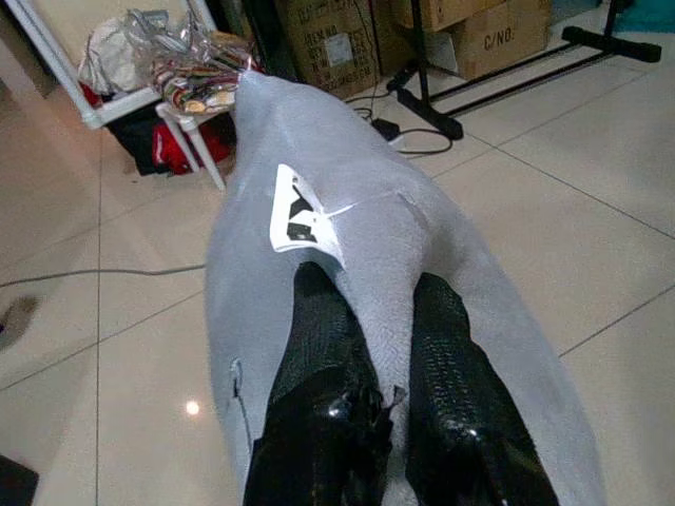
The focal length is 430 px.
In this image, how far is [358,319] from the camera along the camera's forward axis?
0.217ft

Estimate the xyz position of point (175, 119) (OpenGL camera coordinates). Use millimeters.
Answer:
(-444, 358, -1165)

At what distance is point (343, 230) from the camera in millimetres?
81

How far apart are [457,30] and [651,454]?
3.915 ft

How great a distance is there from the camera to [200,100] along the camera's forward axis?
3.612 ft

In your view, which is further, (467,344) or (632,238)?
(632,238)

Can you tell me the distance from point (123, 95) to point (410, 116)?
0.90 m

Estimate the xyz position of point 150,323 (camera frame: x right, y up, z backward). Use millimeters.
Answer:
(-418, -161, -951)

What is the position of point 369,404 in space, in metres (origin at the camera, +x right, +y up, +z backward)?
(0.004, -0.020, -0.057)

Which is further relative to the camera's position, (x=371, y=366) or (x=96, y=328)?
(x=96, y=328)

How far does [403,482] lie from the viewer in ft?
0.20

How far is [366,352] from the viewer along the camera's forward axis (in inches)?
2.42

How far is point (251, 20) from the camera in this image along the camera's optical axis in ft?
3.44

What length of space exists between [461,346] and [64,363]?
109.2cm

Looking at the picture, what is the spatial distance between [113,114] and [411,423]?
1.51m

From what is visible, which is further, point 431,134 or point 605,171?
point 431,134

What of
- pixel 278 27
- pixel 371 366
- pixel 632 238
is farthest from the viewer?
pixel 278 27

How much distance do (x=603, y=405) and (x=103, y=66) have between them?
153.4 cm

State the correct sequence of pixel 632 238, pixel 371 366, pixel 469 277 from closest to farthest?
pixel 371 366 < pixel 469 277 < pixel 632 238

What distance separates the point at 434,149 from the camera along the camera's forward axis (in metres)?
1.14

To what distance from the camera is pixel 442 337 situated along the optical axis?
6.4cm

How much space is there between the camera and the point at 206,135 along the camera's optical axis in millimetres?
1312

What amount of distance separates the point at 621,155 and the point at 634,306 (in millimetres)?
409
